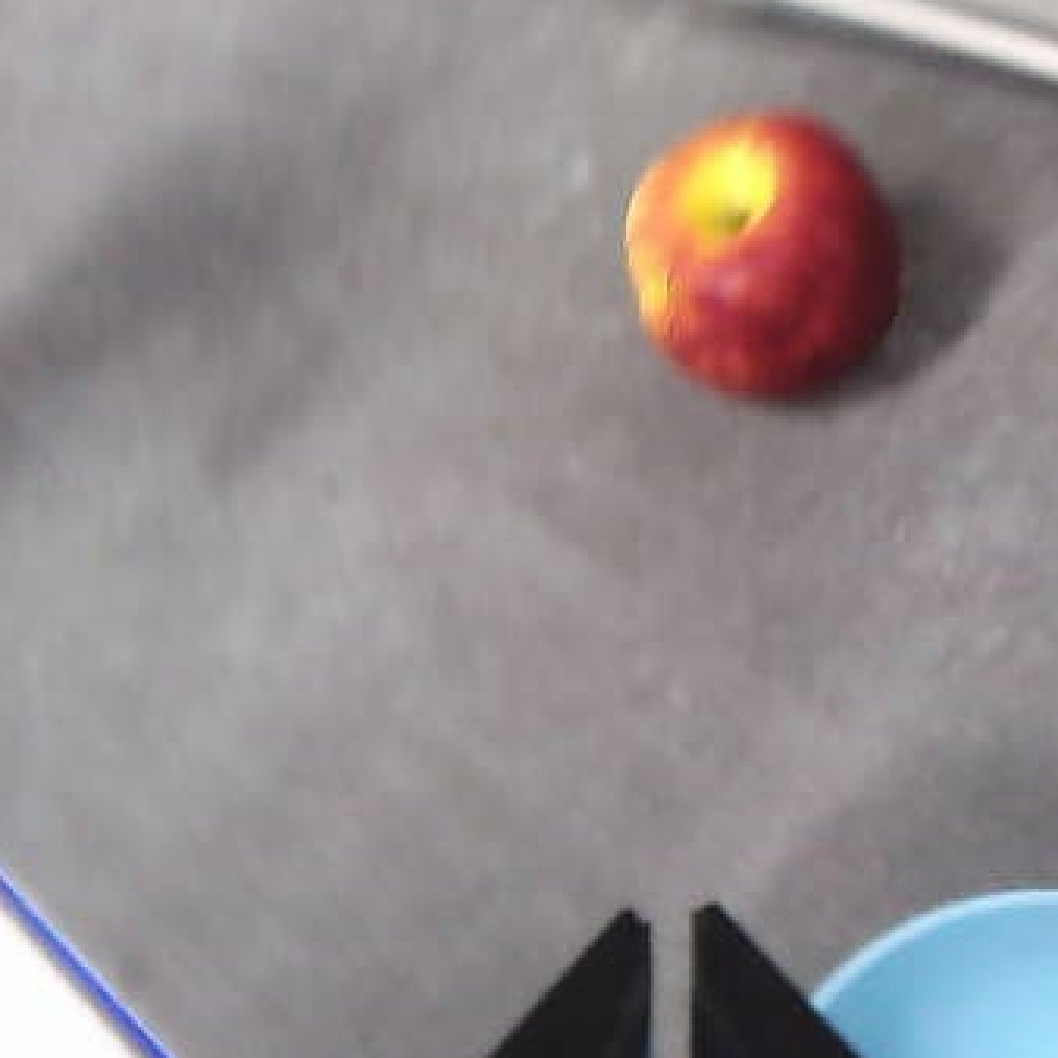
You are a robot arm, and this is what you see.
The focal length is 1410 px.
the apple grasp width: 6.9 centimetres
